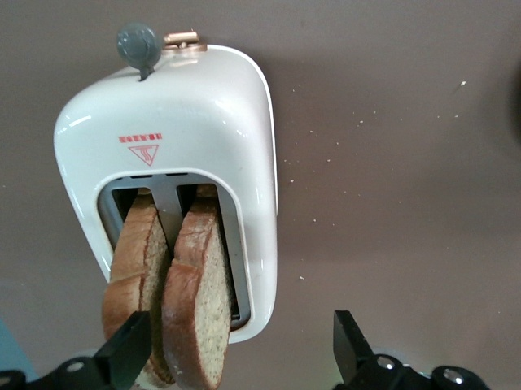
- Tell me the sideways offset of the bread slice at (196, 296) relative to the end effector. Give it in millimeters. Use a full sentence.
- In the left-right direction, the bread slice at (196, 296) is displaced from the claw by 24 millimeters to the left.
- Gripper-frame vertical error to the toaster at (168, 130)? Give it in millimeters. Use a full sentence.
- For the arm to point straight at the toaster at (168, 130), its up/down shift in the tool frame is 98 millimeters up.
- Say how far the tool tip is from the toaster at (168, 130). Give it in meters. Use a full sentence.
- Measured at the fingertips, my distance to the toaster at (168, 130) is 0.107 meters.
